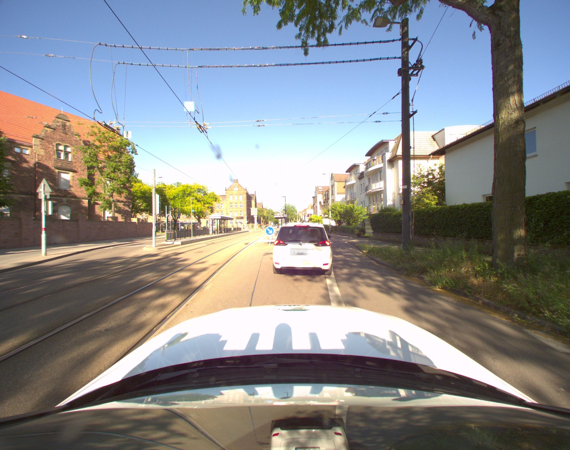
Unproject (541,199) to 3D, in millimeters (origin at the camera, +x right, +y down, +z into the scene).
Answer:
(7773, -737, 6559)

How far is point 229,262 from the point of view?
878cm

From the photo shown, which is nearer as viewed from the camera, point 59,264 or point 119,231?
point 59,264

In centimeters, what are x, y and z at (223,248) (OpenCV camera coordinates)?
(-457, 171, 1487)

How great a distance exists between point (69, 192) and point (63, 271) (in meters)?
33.9

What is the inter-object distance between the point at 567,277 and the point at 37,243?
26948 mm

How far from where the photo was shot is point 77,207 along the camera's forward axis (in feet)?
104

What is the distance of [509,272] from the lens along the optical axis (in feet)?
13.0

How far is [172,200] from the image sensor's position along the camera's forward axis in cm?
5310

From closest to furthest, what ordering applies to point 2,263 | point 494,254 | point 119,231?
point 494,254 → point 2,263 → point 119,231

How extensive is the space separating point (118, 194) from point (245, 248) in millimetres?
35415

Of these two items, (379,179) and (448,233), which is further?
(379,179)

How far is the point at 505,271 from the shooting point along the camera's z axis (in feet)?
14.4

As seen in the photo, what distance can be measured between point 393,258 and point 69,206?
42.8 metres

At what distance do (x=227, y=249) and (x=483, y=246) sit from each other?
41.4 feet

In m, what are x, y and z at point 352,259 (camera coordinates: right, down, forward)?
(2.86, 1.59, 9.64)

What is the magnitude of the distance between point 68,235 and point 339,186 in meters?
44.9

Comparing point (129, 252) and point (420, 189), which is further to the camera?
point (420, 189)

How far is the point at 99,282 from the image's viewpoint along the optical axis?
20.2 ft

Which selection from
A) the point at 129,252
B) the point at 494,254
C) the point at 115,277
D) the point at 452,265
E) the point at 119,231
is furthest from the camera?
the point at 119,231

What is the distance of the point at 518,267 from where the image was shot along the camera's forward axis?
4428 millimetres

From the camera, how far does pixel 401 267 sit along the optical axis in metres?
6.85

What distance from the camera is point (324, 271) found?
633 centimetres
